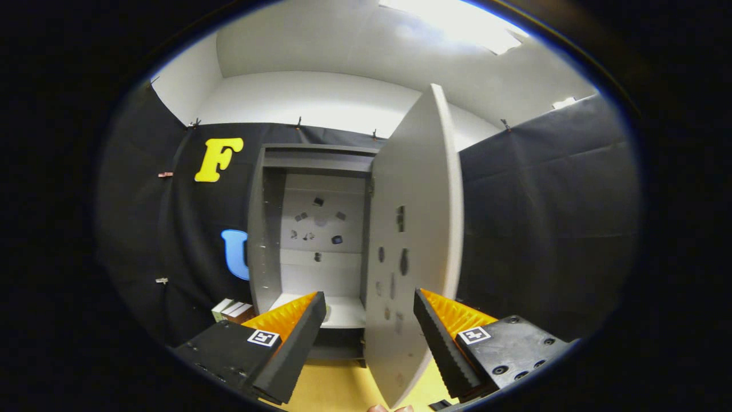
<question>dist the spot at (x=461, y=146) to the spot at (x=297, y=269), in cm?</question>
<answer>around 170.9 cm</answer>
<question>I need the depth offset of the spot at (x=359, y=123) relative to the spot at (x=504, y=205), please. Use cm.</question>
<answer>around 43.1 cm</answer>
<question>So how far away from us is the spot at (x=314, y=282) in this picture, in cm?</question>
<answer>around 74.8 cm</answer>
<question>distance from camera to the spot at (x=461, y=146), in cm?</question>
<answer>around 149.3 cm</answer>
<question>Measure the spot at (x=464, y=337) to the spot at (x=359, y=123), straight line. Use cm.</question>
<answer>around 144.4 cm</answer>
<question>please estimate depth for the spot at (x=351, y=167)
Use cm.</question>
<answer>around 55.7 cm</answer>
